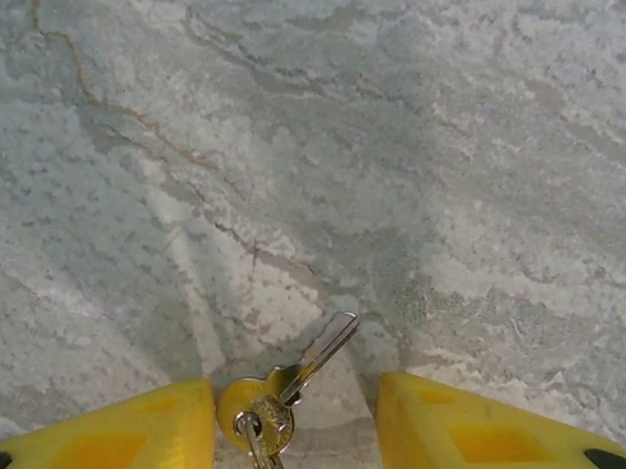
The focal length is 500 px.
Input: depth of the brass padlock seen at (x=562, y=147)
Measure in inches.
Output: I can't see the brass padlock here.
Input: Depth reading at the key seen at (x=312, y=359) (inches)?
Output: 3.7 inches
